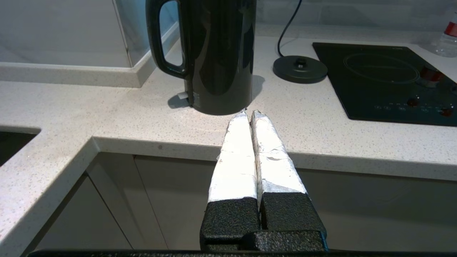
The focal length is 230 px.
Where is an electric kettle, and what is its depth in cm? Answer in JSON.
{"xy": [217, 53], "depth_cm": 36.6}
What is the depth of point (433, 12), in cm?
75.9
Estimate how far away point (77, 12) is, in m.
0.46
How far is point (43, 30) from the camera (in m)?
0.50
